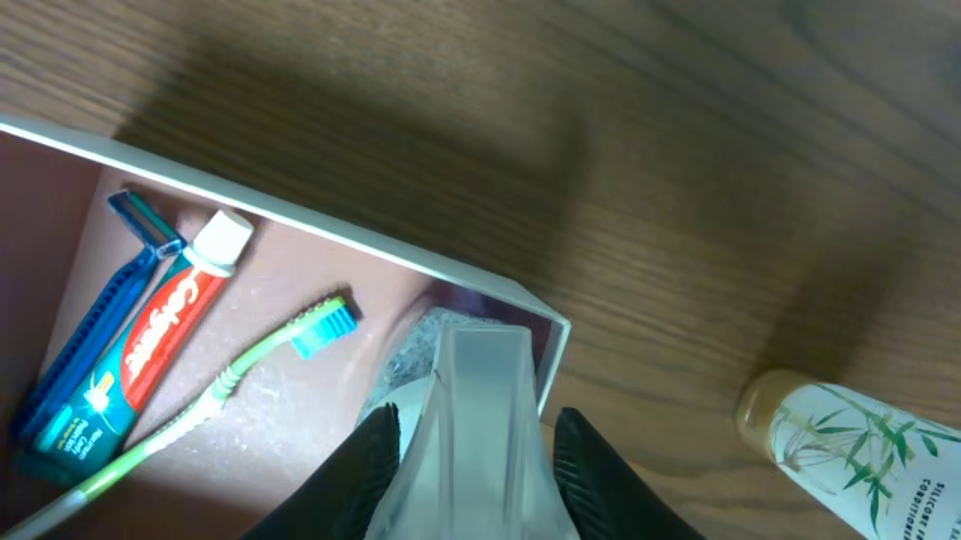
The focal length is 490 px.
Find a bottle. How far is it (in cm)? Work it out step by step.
Location: (868, 456)
Opposite edges: (833, 510), (875, 401)
Size in pixels = sqrt((875 - 833)**2 + (510 - 401)**2) = 117 px
Physical size ~ 4.8 cm
Distance from the camera = focal length * physical size / size in pixels = 490 * 4.8 / 117 = 20.1 cm
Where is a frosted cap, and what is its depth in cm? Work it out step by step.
Location: (221, 239)
Opposite edges: (206, 225), (240, 251)
Size in pixels = sqrt((240 - 206)**2 + (251 - 225)**2) = 43 px
Physical size ~ 1.7 cm
Distance from the camera = focal length * physical size / size in pixels = 490 * 1.7 / 43 = 19.4 cm
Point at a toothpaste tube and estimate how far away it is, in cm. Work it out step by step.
Location: (78, 441)
Opposite edges: (50, 478), (248, 223)
Size in pixels = sqrt((248 - 50)**2 + (478 - 223)**2) = 323 px
Physical size ~ 14.5 cm
Distance from the camera = focal length * physical size / size in pixels = 490 * 14.5 / 323 = 22.0 cm
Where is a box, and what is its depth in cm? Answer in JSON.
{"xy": [201, 492], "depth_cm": 22.8}
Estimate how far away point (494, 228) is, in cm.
23.2
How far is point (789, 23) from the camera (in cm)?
23.8
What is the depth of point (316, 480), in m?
0.065
